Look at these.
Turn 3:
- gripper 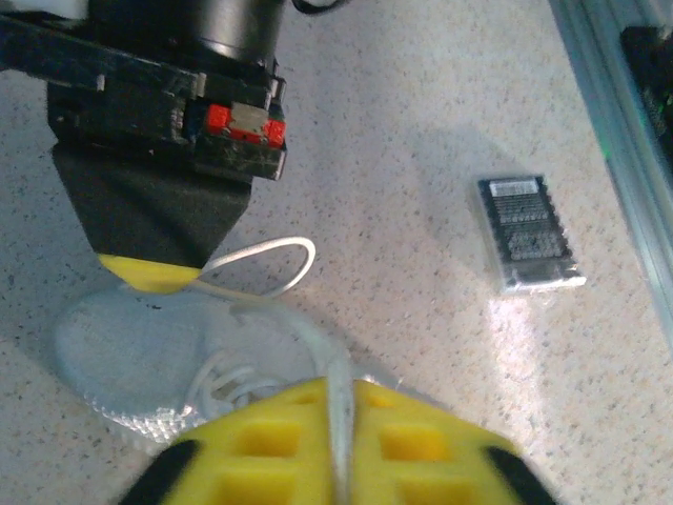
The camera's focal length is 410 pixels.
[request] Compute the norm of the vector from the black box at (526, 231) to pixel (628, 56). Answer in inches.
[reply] That's roughly 9.2 inches.
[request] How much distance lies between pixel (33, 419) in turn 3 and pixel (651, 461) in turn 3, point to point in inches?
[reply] I get 13.7 inches.
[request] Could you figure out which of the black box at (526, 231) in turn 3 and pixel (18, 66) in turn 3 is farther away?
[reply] The black box at (526, 231) in turn 3, by depth.
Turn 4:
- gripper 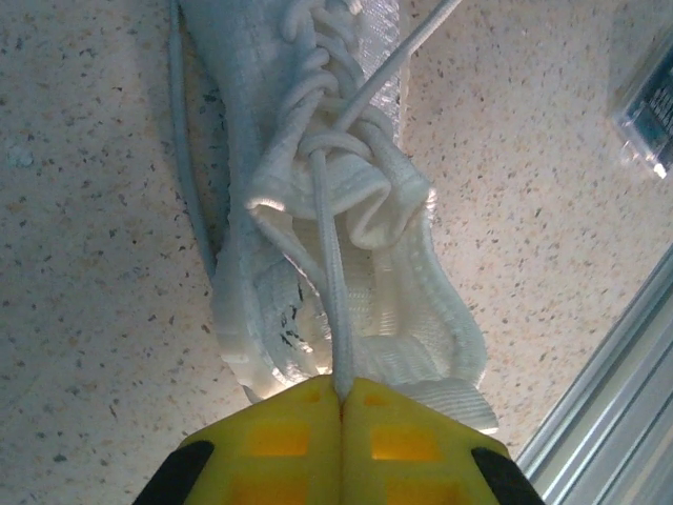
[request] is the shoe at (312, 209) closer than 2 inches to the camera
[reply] no
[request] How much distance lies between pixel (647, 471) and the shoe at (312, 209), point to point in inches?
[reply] About 12.9 inches apart.
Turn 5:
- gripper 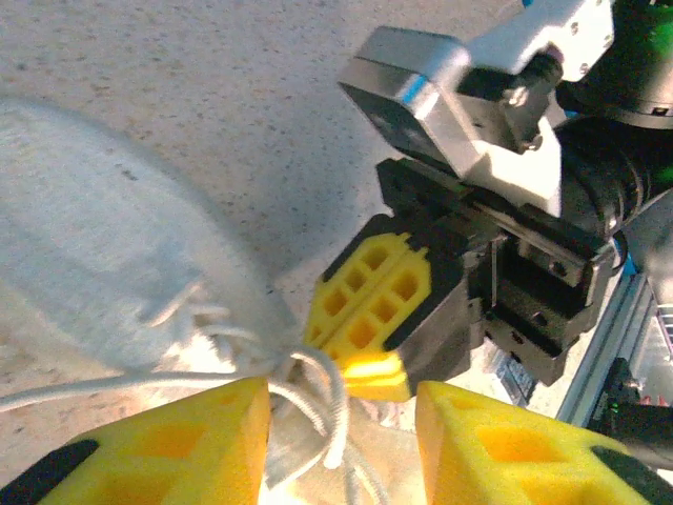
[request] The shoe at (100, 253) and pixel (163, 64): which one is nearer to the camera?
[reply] Should be the shoe at (100, 253).
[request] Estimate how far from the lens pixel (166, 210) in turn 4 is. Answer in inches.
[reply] I'd say 6.6 inches.
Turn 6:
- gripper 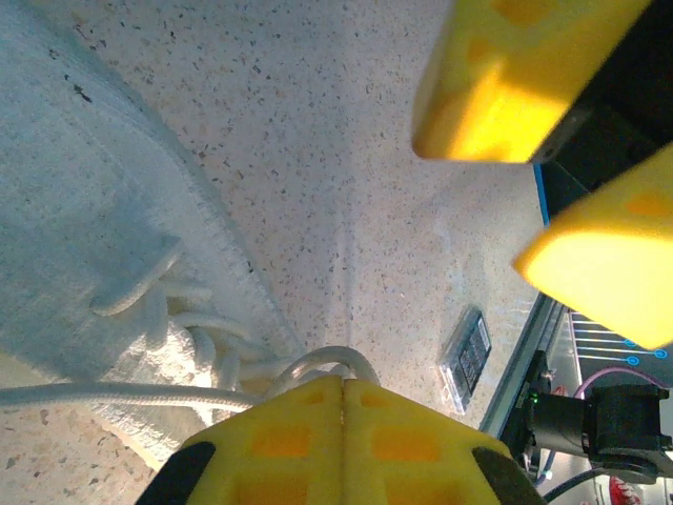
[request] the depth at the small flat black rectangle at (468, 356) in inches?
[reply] The depth is 14.1 inches.
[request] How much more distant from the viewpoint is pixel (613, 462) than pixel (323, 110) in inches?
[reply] Looks like 6.1 inches.
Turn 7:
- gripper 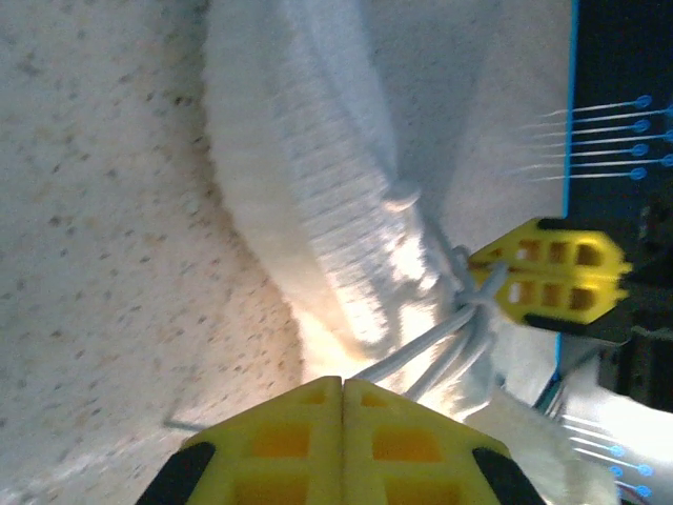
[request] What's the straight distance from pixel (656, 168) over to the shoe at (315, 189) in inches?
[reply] Somewhere around 28.2 inches.
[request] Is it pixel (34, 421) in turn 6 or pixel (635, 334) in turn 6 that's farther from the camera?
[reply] Pixel (34, 421) in turn 6 is the more distant one.
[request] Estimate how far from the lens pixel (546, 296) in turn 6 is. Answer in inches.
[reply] Maybe 24.3 inches.
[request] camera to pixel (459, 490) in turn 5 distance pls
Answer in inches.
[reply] Approximately 2.5 inches.
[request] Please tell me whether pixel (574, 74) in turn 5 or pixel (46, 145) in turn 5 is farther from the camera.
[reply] Pixel (46, 145) in turn 5 is further away.
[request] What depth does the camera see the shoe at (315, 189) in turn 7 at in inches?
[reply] Somewhere near 4.9 inches.
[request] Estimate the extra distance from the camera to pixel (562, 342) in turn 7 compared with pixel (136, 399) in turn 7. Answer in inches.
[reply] Approximately 23.6 inches.
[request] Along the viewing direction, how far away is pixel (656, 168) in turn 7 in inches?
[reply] About 24.6 inches from the camera.
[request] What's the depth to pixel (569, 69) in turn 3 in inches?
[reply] About 14.2 inches.
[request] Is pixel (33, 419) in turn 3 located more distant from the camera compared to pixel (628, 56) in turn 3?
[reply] no
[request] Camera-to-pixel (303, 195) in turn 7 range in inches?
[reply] Roughly 4.9 inches from the viewpoint.
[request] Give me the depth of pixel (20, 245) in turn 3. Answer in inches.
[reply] About 10.6 inches.
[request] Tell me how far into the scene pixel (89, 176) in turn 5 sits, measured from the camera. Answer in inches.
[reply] It's roughly 6.2 inches from the lens.
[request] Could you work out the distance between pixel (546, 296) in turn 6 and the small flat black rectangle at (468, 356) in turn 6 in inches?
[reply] Just about 13.0 inches.
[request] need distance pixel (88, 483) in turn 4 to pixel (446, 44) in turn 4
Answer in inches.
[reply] The distance is about 10.1 inches.
